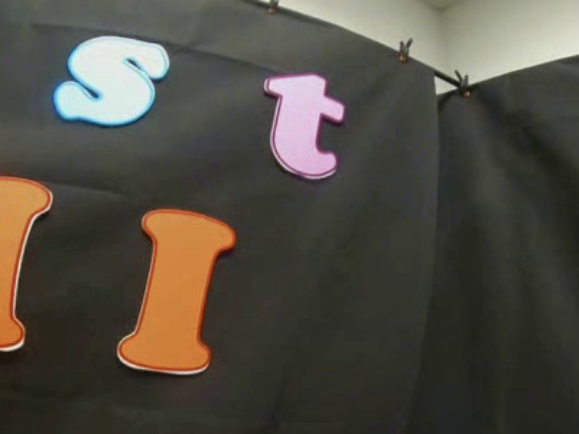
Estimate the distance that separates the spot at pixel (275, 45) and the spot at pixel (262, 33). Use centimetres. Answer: Approx. 4.1 centimetres.
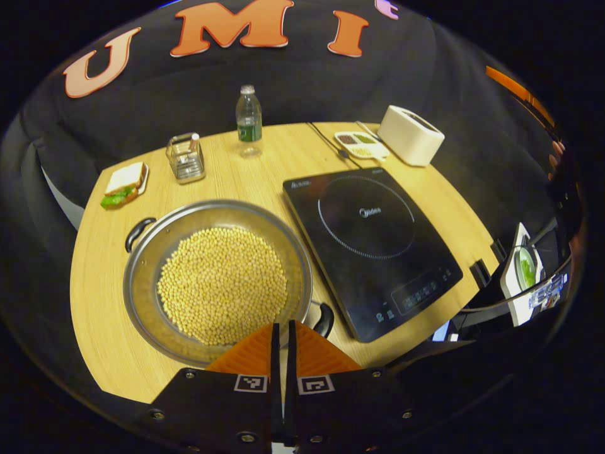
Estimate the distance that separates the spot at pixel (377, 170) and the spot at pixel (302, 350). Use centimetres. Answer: Approx. 43.8 centimetres.
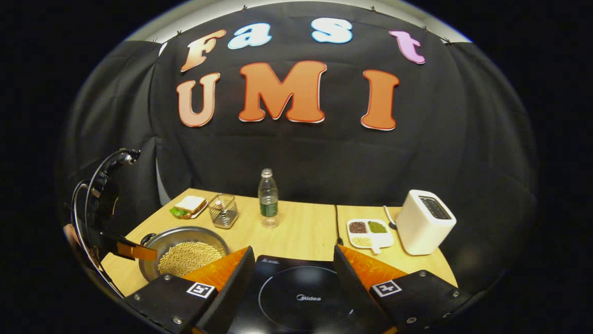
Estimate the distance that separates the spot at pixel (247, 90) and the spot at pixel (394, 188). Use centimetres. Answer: Approx. 80.8 centimetres.
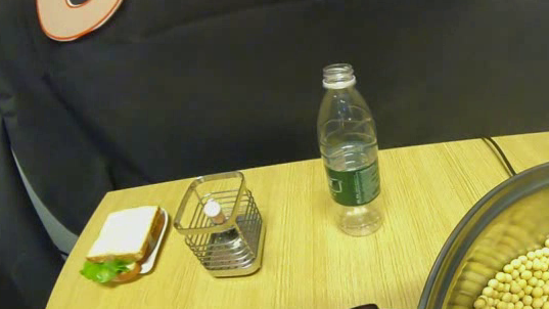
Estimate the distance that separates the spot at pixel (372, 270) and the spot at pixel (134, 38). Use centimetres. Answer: Approx. 59.2 centimetres.
